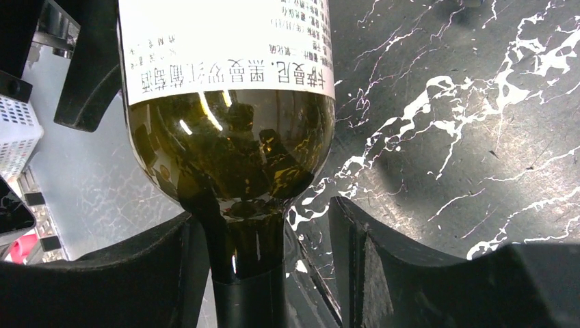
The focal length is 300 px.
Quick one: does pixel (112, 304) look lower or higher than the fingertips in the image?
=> lower
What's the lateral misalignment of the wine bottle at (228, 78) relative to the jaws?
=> 0.9cm left
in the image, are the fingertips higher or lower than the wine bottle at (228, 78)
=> lower
